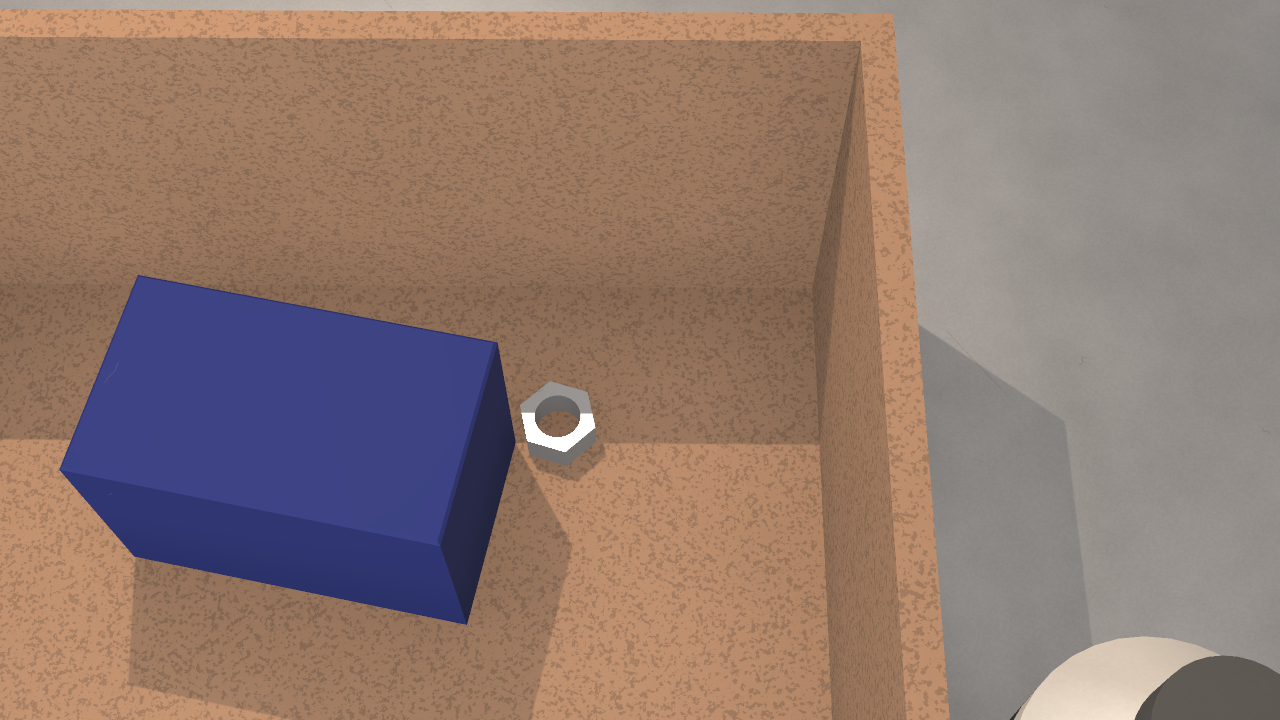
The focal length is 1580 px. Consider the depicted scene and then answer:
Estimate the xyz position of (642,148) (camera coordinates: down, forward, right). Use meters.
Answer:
(-0.054, 0.403, 0.001)

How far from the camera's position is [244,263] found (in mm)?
457

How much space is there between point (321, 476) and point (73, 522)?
10.4 cm

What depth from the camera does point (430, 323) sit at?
463 mm

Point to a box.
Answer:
(297, 447)

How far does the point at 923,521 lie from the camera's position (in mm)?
311

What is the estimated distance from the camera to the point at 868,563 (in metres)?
0.34

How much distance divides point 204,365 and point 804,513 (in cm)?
16.5

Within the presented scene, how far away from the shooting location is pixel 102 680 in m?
0.42

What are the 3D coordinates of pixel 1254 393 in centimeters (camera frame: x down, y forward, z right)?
(1.0, 45.5, 17.8)

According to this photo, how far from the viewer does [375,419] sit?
0.38 meters

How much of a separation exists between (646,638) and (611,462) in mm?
52

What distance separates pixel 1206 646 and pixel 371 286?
25.6 cm

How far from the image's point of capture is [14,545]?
1.419 feet

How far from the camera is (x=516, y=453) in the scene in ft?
1.46

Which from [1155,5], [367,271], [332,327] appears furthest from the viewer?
[1155,5]

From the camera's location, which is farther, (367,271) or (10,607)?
(367,271)

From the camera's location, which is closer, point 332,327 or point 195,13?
point 195,13
